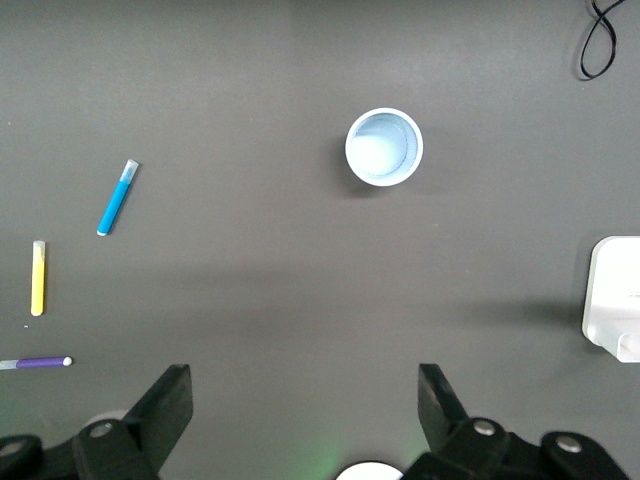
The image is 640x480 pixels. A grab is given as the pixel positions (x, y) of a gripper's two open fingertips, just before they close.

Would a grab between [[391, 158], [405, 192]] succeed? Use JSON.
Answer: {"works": true}

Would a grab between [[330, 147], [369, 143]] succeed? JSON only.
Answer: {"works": true}

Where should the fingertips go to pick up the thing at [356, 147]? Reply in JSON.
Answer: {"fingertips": [[347, 123], [419, 124]]}

